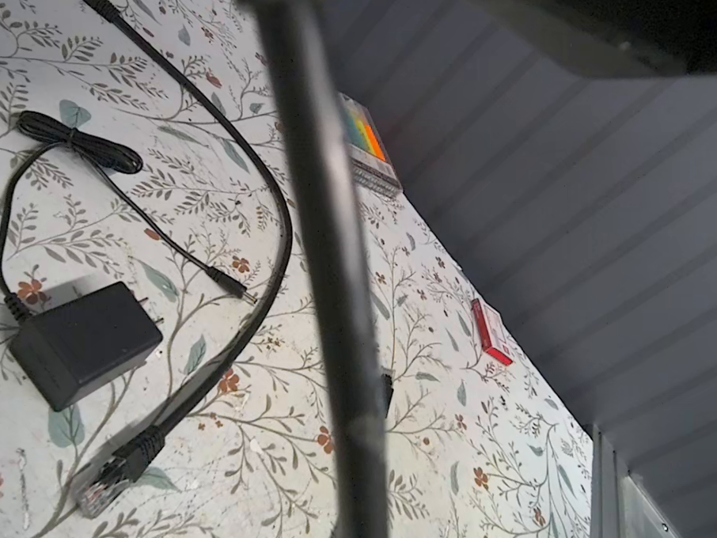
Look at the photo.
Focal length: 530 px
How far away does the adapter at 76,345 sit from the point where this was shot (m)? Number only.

0.223

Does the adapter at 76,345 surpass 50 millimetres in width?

No

